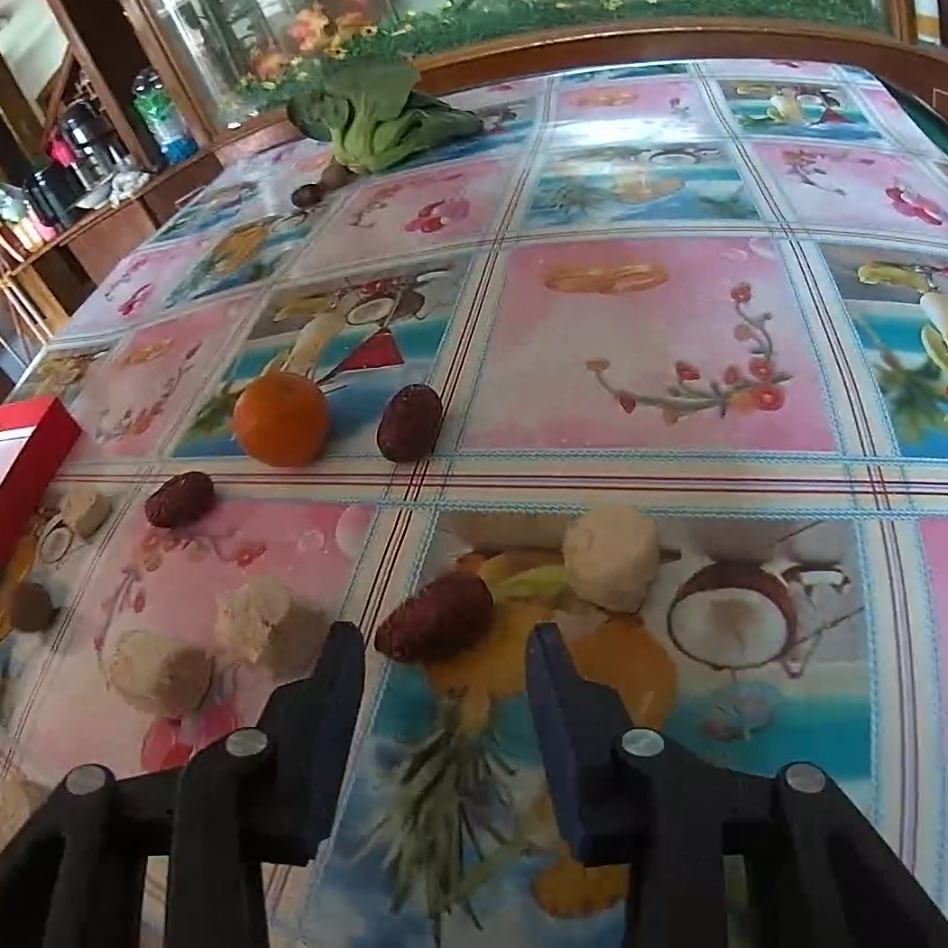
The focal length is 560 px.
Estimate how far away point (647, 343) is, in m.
0.187
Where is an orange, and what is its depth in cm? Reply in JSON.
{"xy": [282, 414], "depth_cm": 18.6}
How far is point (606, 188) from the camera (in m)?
0.273
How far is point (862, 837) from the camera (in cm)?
5.0
